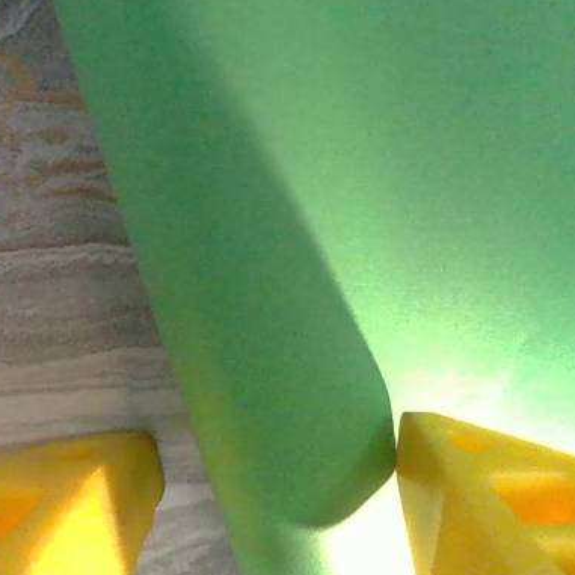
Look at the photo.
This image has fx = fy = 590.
To be level with the green sheet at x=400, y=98, the gripper must still advance 0.9 cm.
The planar move that aligns the end effector with the green sheet is 1.8 cm right and 5.3 cm up.
